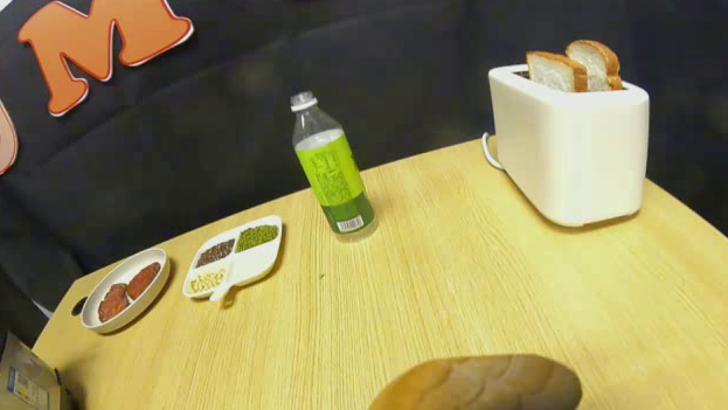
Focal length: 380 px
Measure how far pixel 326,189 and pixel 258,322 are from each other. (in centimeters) 19.0 cm
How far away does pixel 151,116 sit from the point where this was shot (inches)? 24.2 in
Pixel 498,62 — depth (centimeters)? 63.2 cm
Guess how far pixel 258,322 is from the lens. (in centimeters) 38.2 cm
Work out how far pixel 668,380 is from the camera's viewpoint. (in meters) 0.170 m
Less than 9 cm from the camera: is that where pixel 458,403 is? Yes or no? Yes
